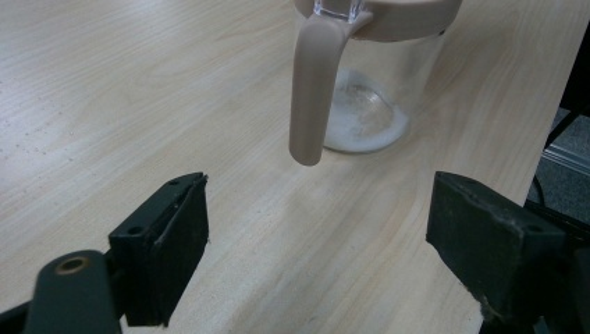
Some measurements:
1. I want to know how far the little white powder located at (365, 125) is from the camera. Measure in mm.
176 mm
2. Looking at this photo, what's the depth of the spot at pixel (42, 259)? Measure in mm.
146 mm
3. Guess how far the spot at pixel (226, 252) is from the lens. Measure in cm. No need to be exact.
15 cm
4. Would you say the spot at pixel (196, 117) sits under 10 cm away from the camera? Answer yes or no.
no
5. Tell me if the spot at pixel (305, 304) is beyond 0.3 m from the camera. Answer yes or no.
no
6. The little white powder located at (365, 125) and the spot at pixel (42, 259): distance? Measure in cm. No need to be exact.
18 cm
